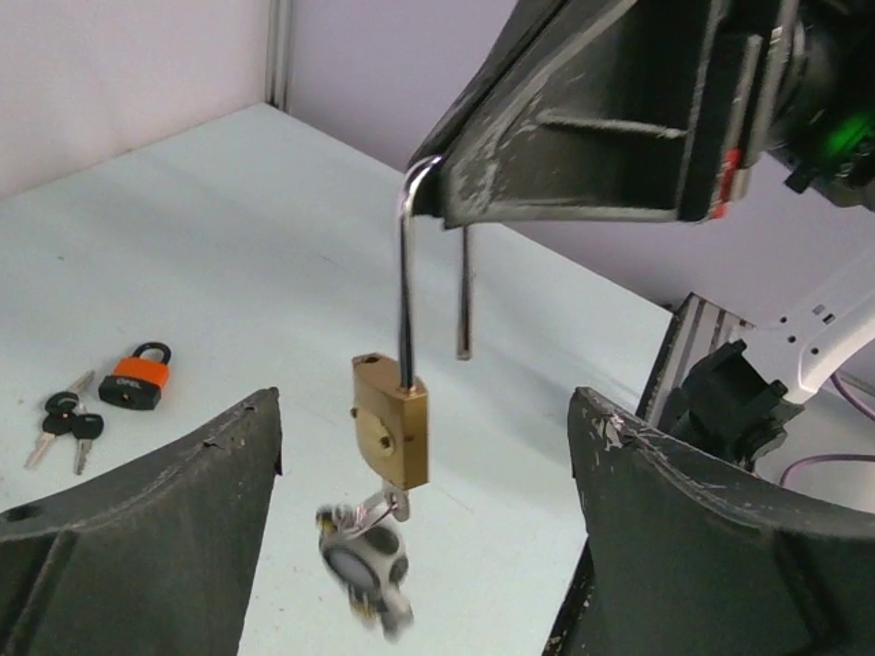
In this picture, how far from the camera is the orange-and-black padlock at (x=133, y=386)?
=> 19.2 in
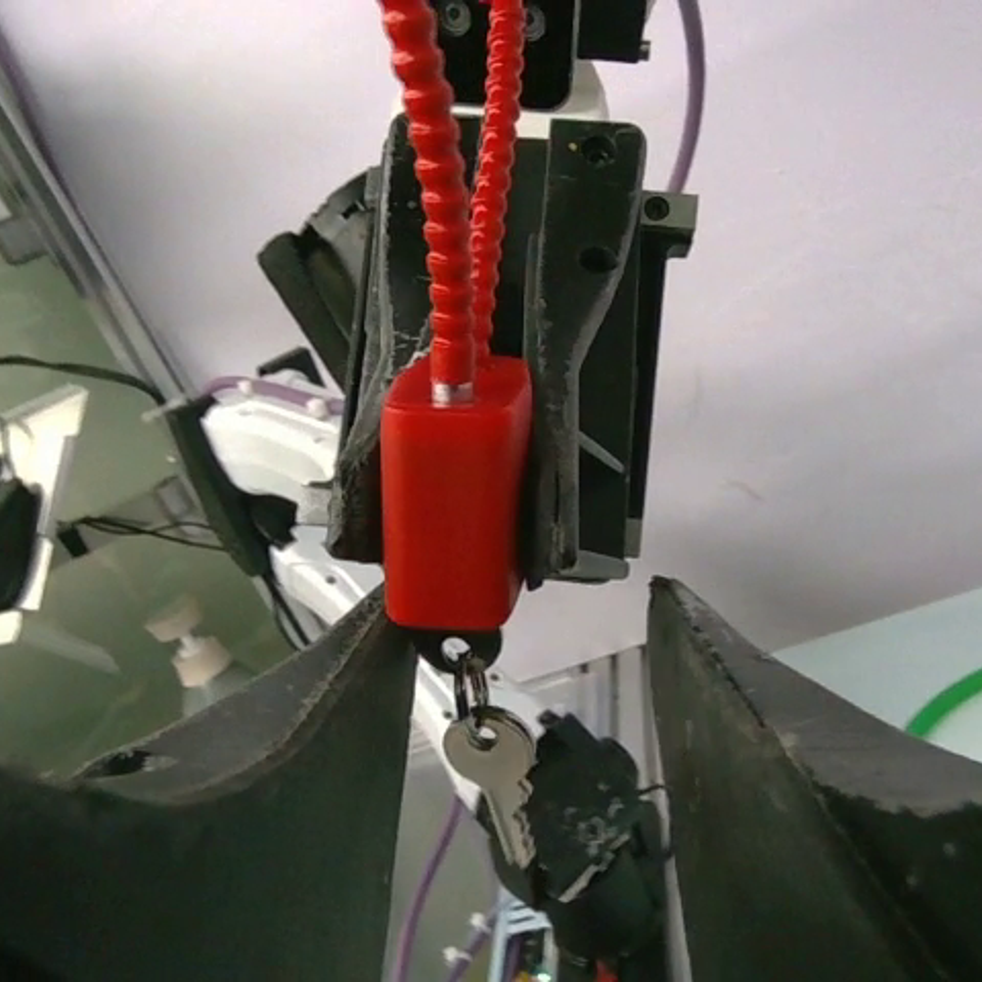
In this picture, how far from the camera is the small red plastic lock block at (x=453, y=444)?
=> 4.5 in
